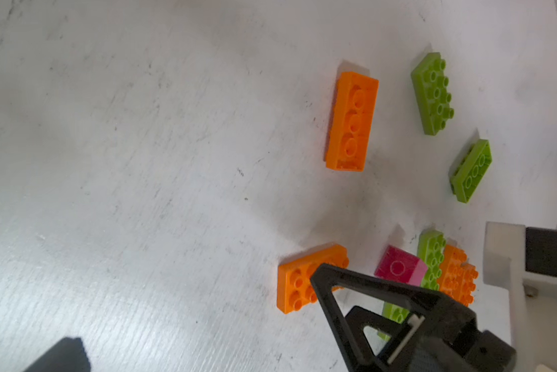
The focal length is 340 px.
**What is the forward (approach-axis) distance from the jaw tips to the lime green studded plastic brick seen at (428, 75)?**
22.2 cm

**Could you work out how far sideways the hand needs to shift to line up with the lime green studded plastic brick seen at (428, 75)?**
15.0 cm to the right

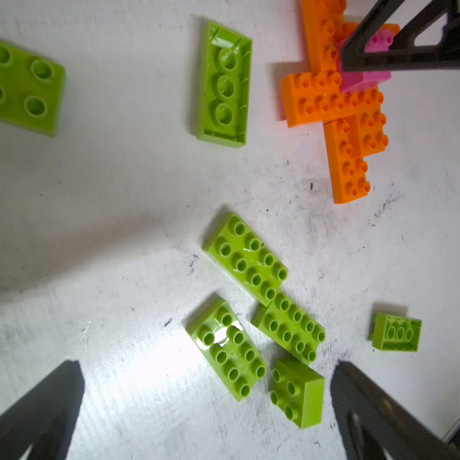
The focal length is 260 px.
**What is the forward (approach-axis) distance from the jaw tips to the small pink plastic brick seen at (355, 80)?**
15.1 cm

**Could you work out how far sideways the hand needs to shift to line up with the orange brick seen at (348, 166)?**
11.4 cm to the right

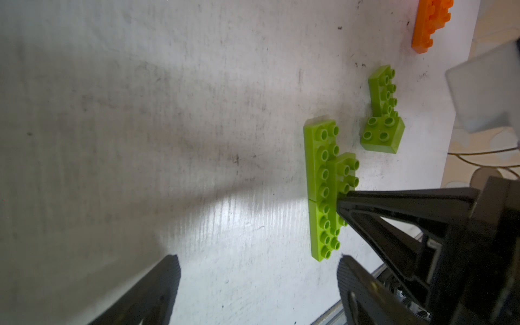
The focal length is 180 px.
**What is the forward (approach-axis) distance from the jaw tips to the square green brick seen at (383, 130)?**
12.2 cm

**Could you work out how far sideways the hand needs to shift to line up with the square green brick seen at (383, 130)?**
13.2 cm to the right

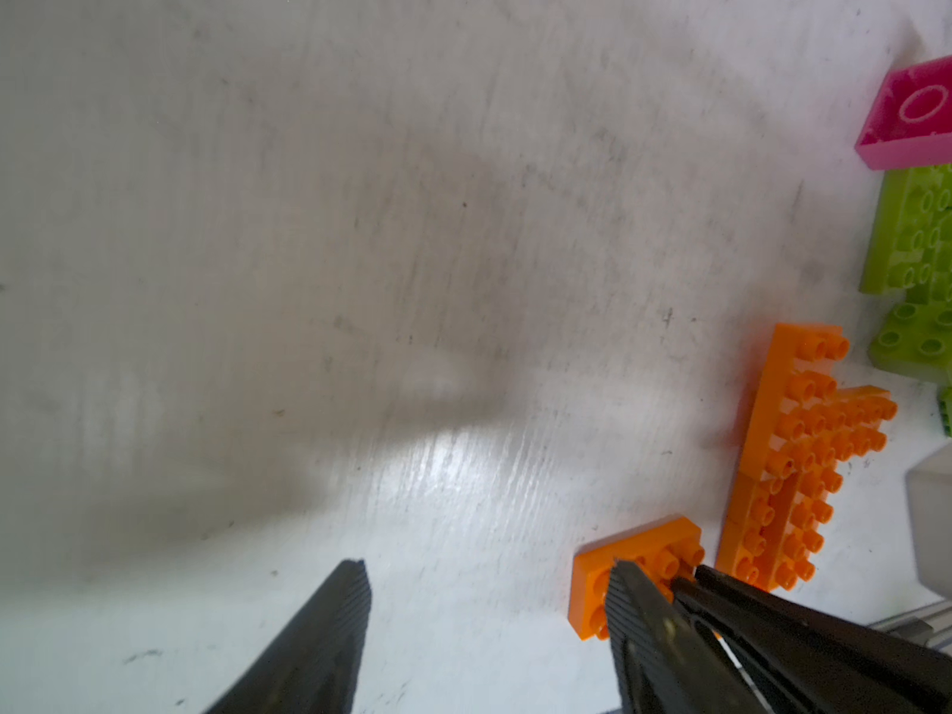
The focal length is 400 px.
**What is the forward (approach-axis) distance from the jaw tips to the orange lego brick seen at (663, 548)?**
5.3 cm

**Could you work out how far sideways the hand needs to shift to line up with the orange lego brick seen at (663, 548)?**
7.4 cm to the right

